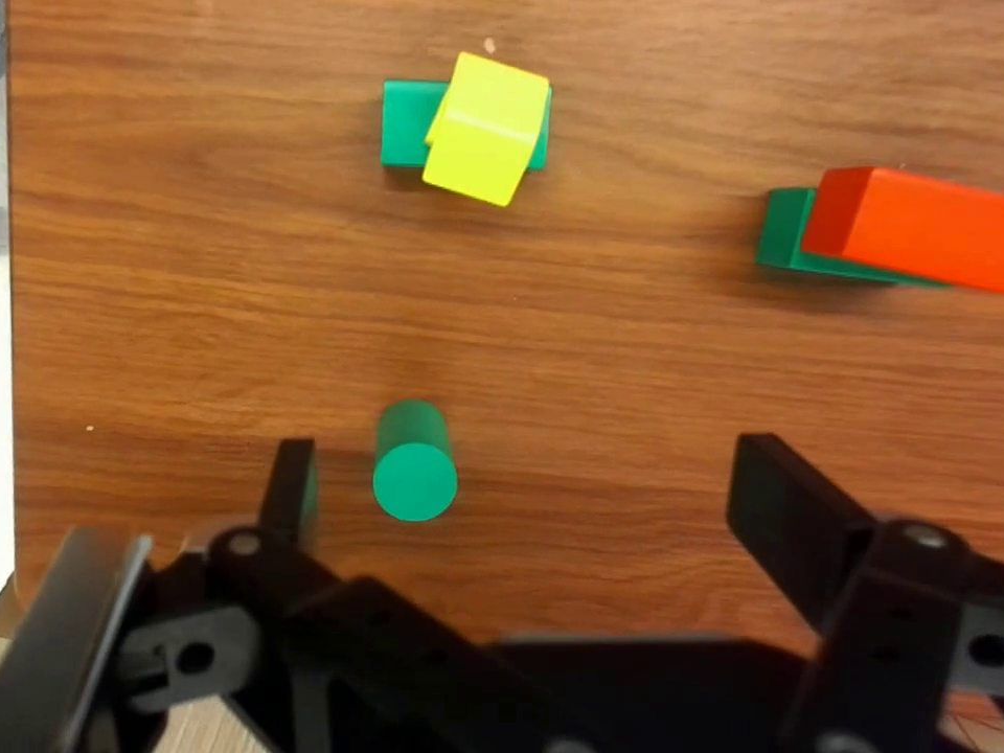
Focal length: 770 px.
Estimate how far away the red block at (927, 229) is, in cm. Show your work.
True size ≈ 3.1 cm
Edge pixels: (917, 276), (939, 180)
Apparent size = sqrt((939 - 917)^2 + (276 - 180)^2) = 98 px
Distance = focal length * true size / apparent size = 770 * 3.1 / 98 = 24.4 cm
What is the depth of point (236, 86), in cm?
30.7
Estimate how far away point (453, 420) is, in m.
0.335
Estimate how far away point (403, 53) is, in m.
0.303
